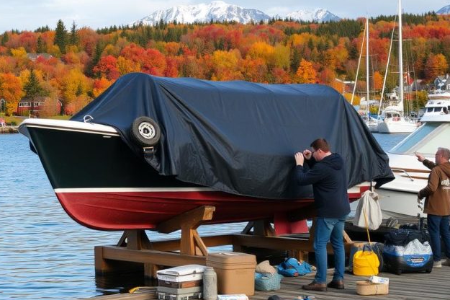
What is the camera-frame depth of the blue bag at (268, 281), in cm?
1177.3
